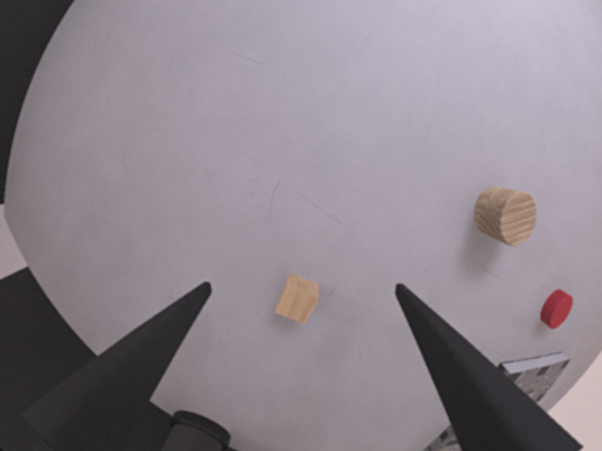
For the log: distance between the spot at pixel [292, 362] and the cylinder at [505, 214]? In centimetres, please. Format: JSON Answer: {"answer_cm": 21.2}
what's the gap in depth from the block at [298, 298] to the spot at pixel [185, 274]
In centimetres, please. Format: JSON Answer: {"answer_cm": 3.0}
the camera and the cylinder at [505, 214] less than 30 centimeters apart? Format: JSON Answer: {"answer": true}
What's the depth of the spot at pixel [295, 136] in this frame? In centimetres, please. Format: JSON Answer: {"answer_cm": 15.9}
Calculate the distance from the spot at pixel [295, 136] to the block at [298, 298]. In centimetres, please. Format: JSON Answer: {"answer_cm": 10.9}
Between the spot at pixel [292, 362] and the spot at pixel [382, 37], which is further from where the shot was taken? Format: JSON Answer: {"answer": "spot at pixel [292, 362]"}
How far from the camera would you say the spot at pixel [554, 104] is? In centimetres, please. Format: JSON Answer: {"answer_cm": 12.5}
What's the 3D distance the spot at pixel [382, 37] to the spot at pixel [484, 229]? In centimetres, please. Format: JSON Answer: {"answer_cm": 16.2}
